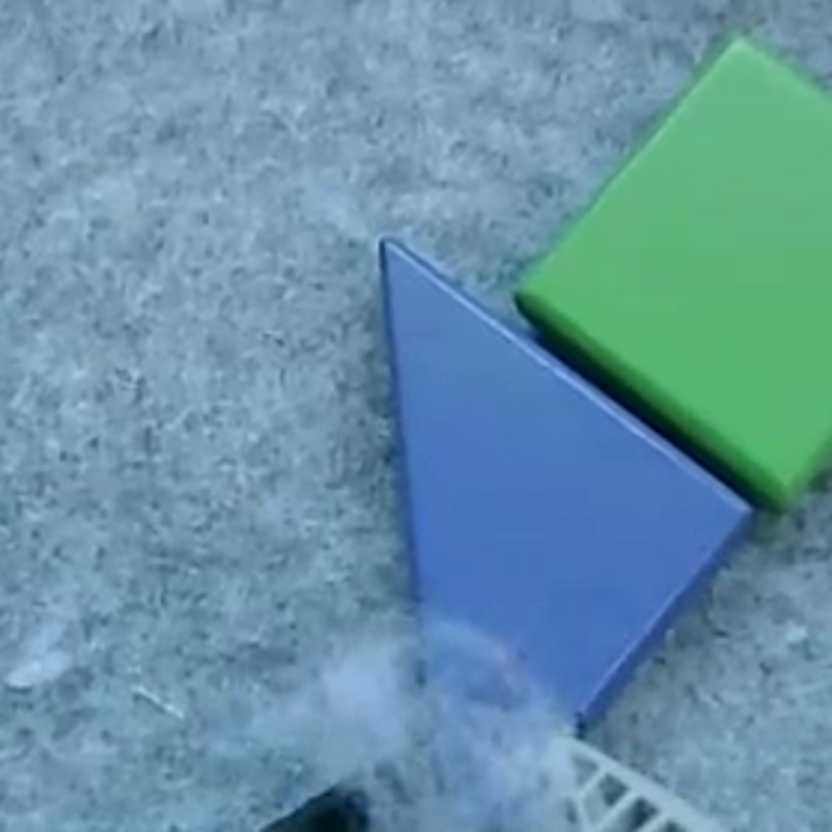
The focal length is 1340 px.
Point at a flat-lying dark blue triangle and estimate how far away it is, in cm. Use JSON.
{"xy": [562, 529], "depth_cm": 12.9}
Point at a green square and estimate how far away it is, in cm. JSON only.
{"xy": [773, 254], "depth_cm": 13.0}
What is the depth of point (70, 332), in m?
0.146
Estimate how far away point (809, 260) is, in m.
0.128
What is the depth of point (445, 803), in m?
0.117
